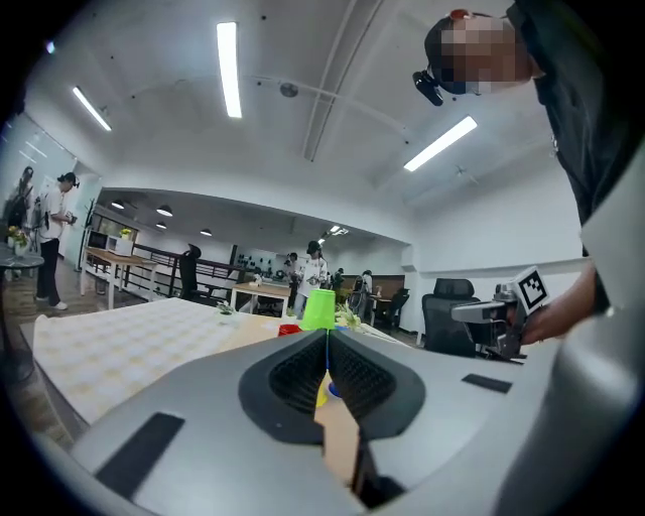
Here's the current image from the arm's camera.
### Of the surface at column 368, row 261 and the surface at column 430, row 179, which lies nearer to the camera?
surface at column 430, row 179

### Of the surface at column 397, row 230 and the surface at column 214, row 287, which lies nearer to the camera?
surface at column 214, row 287

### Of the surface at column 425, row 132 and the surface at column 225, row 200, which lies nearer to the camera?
surface at column 425, row 132

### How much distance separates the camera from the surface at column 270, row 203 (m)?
2.63

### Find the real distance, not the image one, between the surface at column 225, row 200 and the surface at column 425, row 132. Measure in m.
3.70

